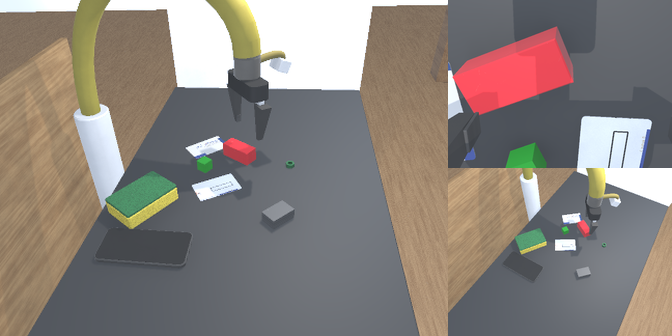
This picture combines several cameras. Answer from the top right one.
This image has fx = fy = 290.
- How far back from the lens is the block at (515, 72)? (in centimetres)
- 17.4 centimetres.
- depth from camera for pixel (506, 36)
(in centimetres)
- 19.6 centimetres.
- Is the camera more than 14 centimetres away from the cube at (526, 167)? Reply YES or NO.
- YES.
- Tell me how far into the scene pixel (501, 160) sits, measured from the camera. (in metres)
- 0.240 metres.
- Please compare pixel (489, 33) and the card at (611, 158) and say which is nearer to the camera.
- Pixel (489, 33).
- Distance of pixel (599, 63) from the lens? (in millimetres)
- 202 millimetres.
